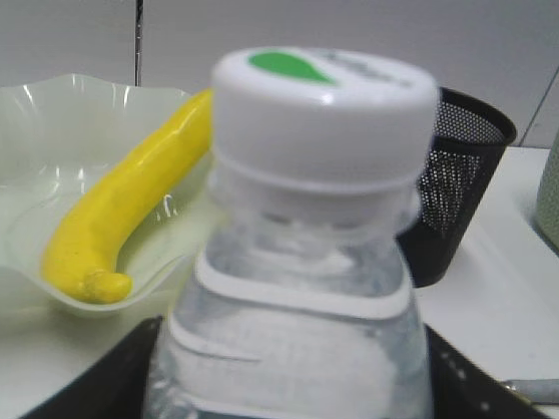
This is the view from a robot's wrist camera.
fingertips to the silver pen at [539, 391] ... 179mm.
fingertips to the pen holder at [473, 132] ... 230mm.
